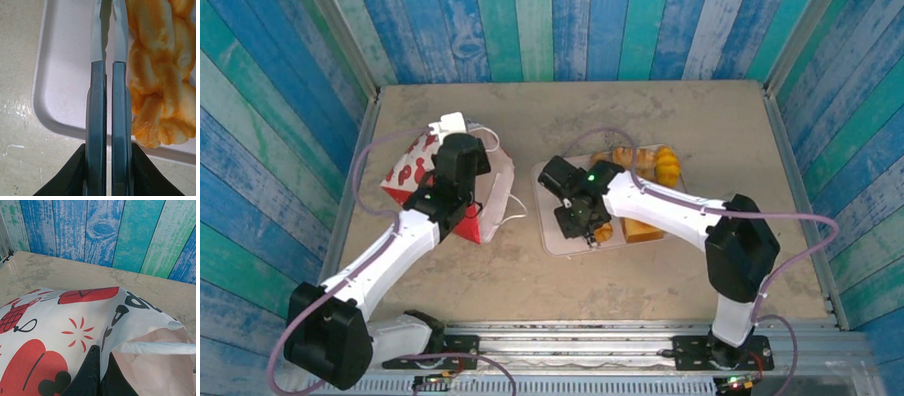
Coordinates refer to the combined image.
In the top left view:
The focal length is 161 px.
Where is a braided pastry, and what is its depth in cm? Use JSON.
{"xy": [163, 73], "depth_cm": 13.6}
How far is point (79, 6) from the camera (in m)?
0.149
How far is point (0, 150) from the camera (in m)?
0.189
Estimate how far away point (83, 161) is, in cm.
7.5
